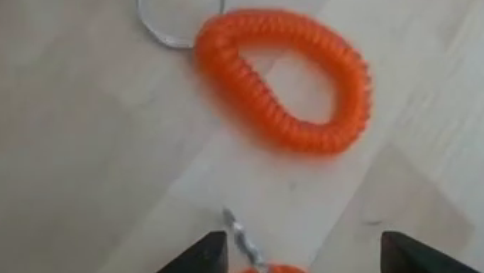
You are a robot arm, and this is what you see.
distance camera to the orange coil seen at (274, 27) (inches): 6
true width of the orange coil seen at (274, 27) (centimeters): 6
